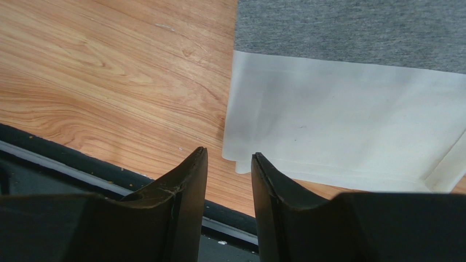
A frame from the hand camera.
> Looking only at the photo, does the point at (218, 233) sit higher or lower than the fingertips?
lower
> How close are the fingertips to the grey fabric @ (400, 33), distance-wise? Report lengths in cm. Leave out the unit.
11.9
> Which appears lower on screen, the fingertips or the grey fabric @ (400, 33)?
the fingertips
